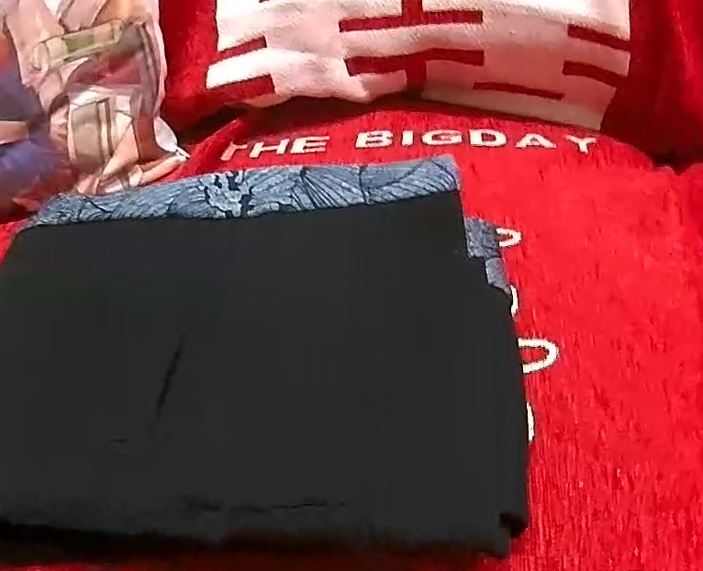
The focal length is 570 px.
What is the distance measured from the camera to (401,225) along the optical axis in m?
0.256

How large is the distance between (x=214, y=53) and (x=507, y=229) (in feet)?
0.946

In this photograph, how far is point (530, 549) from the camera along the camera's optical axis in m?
0.215

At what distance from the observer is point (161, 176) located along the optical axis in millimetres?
461

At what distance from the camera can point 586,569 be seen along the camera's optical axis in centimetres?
20.6

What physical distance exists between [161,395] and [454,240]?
0.140 m

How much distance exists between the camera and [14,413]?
222mm

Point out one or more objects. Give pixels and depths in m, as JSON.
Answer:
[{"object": "red sofa cover", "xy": [697, 388], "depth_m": 0.269}]

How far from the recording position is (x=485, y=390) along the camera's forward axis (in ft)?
0.660

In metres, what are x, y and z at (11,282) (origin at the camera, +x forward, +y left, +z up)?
(0.276, 0.187, 0.011)

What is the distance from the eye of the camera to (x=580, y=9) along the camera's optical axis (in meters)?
0.385

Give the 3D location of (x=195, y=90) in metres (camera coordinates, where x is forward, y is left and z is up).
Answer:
(0.459, 0.131, 0.173)

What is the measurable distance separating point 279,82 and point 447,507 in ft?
1.234

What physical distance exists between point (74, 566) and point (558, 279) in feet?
1.027

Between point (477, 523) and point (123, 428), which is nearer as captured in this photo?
point (477, 523)

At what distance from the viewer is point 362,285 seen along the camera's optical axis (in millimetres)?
237

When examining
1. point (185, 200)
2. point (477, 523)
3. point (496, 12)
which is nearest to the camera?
point (477, 523)

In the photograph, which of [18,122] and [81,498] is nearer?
[81,498]
